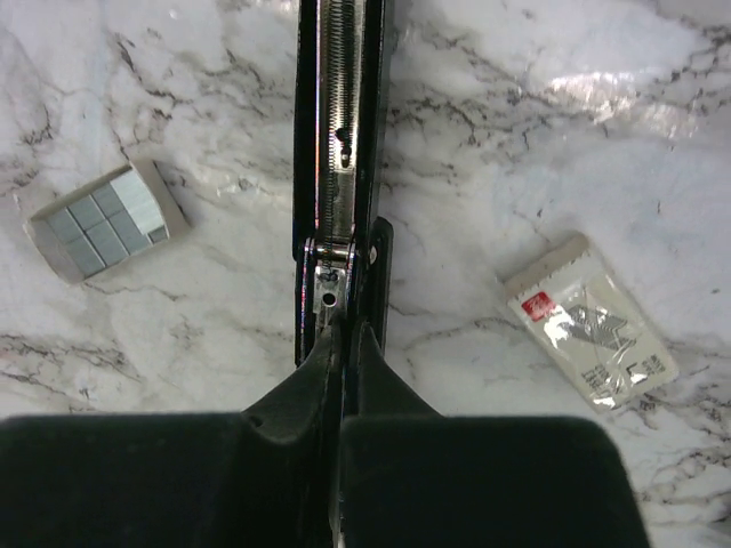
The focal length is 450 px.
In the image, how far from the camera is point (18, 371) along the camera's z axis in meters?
0.22

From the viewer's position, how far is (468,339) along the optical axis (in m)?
0.17

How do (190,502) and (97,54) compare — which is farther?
(97,54)

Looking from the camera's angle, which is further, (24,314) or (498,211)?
(24,314)

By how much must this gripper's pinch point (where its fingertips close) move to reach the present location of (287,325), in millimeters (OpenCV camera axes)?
(-27, 0, 33)

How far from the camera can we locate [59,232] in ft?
0.58

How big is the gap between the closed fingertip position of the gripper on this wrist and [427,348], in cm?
3.9

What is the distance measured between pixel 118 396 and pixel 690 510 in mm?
257

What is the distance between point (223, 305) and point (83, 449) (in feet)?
0.51

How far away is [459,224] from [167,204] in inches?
4.15

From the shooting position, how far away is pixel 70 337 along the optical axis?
204mm

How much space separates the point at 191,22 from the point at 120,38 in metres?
0.03

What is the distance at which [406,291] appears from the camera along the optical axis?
6.57 inches

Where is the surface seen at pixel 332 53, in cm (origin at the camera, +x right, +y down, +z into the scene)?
(-0.9, -5.9, 11.7)

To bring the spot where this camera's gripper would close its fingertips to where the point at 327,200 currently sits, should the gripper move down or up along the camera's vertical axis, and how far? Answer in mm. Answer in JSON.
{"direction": "up", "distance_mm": 42}

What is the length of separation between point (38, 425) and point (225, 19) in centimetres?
14.5

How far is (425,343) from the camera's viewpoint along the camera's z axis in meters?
0.17

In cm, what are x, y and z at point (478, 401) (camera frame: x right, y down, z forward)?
(4.4, 5.0, 17.9)

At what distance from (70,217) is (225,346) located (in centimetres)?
7.8

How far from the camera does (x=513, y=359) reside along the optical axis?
170 millimetres

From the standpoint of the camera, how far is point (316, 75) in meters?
0.12

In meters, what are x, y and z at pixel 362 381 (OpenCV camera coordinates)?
(-0.001, 0.022, 0.094)

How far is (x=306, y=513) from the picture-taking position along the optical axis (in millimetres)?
61

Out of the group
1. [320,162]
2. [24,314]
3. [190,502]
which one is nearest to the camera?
[190,502]

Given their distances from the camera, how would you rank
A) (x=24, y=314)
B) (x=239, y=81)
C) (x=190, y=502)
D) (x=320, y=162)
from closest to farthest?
(x=190, y=502) → (x=320, y=162) → (x=239, y=81) → (x=24, y=314)

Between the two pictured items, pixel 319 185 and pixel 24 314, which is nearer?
pixel 319 185

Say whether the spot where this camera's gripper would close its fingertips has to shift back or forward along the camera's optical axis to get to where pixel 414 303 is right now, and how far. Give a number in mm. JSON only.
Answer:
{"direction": "forward", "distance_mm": 19}
